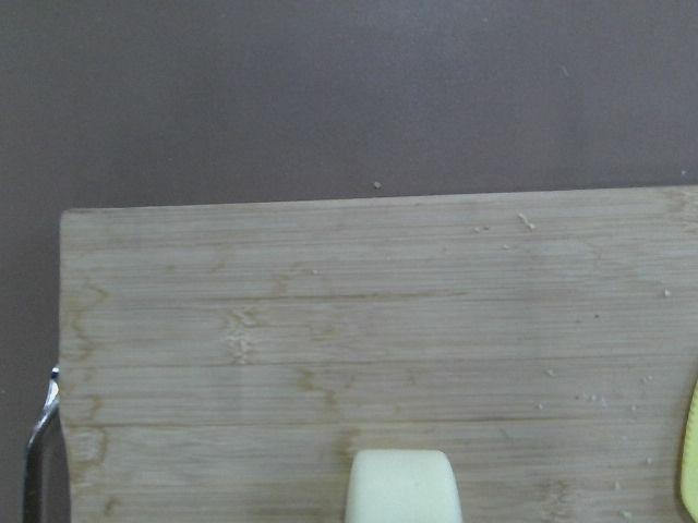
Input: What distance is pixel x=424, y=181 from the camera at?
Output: Depth: 215 mm.
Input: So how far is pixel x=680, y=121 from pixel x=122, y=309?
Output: Best guess: 243 mm.
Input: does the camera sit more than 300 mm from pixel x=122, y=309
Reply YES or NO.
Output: NO
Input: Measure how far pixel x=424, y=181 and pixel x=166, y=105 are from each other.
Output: Roughly 118 mm.
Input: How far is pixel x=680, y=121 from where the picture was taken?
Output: It's about 213 mm away.
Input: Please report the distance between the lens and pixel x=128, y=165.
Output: That's 221 mm.
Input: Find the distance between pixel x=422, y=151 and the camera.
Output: Looks like 216 mm.
